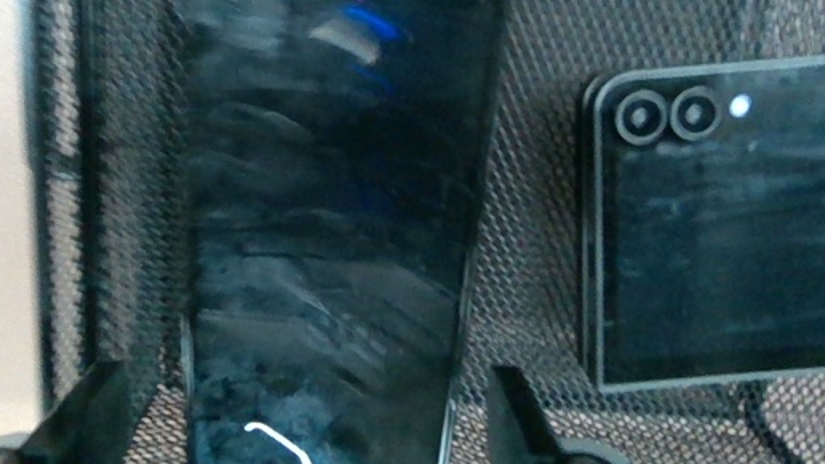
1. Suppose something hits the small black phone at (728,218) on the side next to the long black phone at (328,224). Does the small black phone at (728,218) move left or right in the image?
right
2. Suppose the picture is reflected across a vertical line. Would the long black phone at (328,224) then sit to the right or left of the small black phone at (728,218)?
right
